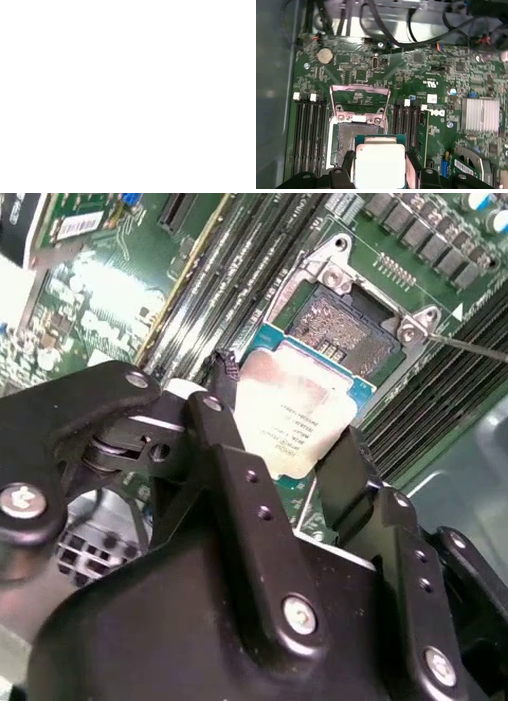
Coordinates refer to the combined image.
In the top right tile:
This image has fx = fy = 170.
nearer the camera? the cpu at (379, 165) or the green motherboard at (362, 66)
Going with the cpu.
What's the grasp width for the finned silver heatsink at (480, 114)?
Best guess: 4.7 centimetres.
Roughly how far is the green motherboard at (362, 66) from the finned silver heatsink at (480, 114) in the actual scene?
I get 16.6 centimetres.
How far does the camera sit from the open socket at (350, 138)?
22.3 centimetres.
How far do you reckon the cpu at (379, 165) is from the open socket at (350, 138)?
They're about 8.5 centimetres apart.
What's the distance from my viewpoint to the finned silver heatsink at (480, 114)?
It's roughly 22.2 centimetres from the lens.
